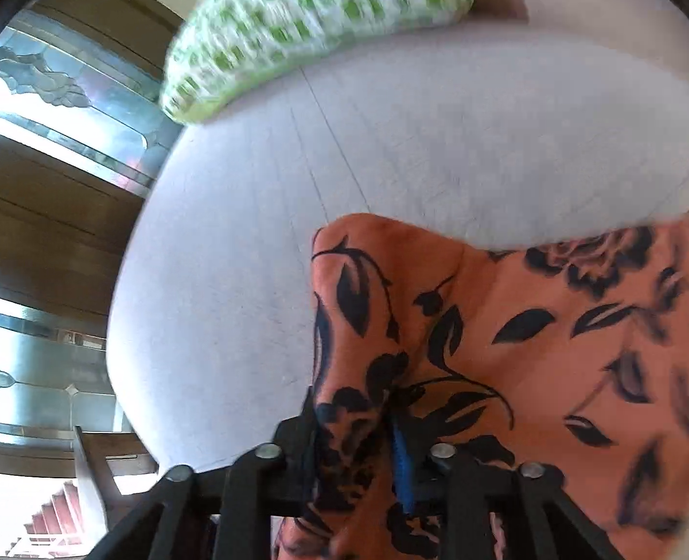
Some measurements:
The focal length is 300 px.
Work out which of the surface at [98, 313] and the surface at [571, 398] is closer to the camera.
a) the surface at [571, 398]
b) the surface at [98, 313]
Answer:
a
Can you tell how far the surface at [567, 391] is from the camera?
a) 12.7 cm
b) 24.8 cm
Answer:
a
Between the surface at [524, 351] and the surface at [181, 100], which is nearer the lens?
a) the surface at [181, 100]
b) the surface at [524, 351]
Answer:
b
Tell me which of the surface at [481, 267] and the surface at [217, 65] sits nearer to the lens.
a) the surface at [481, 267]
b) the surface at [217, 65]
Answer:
a
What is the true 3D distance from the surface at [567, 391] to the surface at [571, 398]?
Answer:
0.6 cm.
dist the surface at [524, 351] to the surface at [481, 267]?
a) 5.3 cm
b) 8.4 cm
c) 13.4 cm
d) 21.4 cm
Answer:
a
